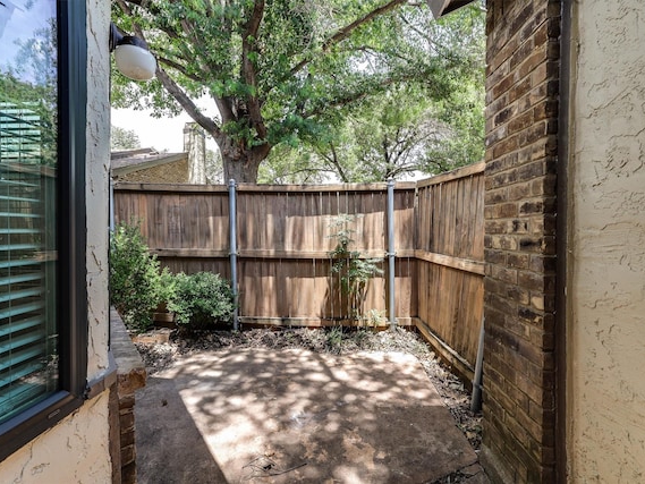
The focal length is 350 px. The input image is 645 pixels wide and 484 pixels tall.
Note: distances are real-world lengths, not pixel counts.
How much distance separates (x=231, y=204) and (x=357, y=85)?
13.8ft

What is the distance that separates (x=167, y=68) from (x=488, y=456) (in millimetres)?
8856

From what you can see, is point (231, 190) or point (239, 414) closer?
point (239, 414)

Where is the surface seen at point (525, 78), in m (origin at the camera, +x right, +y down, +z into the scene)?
(0.91, -0.74, 1.60)

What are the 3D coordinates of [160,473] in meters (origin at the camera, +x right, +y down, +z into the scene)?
(-0.92, 1.31, 1.94)

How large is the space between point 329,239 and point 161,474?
2880 millimetres

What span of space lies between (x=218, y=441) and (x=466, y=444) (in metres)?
1.58

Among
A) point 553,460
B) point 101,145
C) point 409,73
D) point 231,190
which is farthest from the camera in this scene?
point 409,73

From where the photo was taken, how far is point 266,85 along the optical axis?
575cm

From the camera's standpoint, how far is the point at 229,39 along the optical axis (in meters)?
5.17

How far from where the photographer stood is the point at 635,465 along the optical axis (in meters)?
1.13

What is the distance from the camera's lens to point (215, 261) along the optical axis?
440 centimetres

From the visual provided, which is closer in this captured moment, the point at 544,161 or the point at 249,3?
the point at 544,161

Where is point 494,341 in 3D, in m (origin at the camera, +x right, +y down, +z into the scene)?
(0.93, 0.54, 1.91)

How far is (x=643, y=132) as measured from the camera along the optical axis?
1111 mm

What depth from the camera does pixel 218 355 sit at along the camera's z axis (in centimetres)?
372

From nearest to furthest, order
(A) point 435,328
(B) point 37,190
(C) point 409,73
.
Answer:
(B) point 37,190, (A) point 435,328, (C) point 409,73

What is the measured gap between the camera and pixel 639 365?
3.66 ft

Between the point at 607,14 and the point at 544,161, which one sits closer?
the point at 607,14

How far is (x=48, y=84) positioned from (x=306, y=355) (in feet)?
10.9

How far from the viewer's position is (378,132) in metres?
12.5

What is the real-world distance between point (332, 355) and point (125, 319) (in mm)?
2214

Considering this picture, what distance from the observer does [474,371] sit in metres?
2.77
